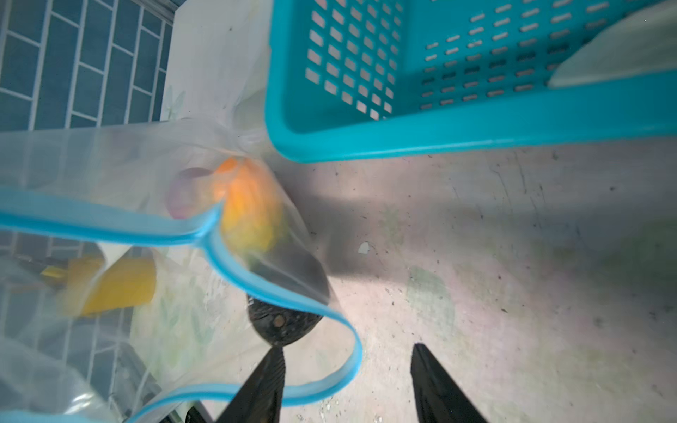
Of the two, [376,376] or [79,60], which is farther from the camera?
[79,60]

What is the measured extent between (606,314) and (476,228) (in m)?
0.073

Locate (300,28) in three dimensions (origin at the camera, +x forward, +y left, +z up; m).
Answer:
(0.131, 0.024, 0.100)

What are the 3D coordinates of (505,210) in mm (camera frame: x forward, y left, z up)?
(152, -103, 7)

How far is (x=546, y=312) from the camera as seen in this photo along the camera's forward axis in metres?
0.137

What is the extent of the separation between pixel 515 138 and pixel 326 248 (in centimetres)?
18.5

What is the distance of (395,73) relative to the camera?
18.8 centimetres

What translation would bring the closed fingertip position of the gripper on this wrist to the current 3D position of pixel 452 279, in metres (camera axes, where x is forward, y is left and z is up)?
(0.072, -0.076, 0.013)

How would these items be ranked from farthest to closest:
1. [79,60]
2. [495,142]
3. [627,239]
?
[79,60]
[627,239]
[495,142]

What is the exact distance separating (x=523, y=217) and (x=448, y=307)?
0.236 ft

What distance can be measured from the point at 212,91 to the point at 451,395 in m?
0.487

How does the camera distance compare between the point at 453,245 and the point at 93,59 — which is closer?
the point at 453,245

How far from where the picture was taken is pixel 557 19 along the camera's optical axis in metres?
0.145

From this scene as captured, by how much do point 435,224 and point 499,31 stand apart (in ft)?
0.422

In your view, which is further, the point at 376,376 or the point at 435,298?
the point at 376,376

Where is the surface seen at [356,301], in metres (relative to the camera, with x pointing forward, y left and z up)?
(0.209, -0.010, -0.066)

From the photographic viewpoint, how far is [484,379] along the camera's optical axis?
15.1cm

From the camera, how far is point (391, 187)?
0.650ft

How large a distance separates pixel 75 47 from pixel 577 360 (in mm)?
828

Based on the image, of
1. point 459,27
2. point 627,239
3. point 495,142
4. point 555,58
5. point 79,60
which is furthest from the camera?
point 79,60

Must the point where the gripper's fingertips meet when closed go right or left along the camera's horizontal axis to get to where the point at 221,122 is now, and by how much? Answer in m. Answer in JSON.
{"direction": "left", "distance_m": 0.190}

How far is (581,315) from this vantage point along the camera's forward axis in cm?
12.8

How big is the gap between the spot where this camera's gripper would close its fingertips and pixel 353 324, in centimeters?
12.0

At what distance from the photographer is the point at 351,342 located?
0.692 ft

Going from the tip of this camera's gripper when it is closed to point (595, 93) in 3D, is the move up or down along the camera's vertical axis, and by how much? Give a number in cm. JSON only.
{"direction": "up", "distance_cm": 7.9}

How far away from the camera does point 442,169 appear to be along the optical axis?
0.176 metres

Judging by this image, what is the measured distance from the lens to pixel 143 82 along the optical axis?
0.552m
